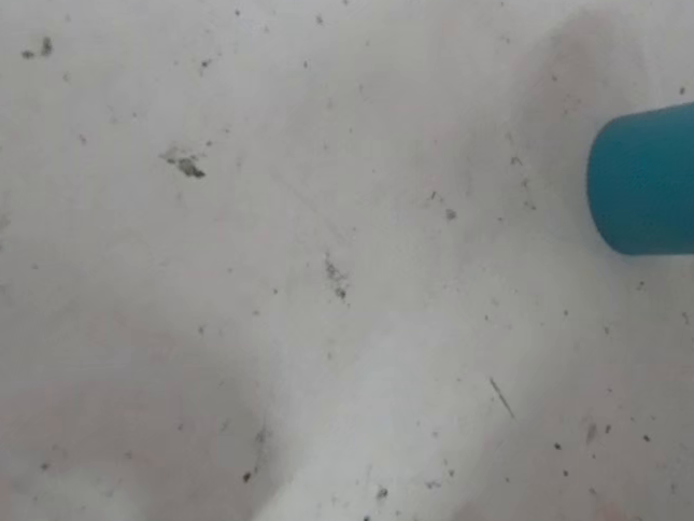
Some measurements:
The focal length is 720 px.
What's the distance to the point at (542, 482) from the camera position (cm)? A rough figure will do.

About 15cm.

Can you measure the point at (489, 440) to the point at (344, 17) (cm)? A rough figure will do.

About 8cm.

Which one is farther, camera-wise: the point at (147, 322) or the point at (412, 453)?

The point at (412, 453).

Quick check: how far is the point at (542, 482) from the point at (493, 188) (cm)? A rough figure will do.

About 6cm.

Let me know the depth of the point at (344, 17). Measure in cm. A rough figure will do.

About 12cm.

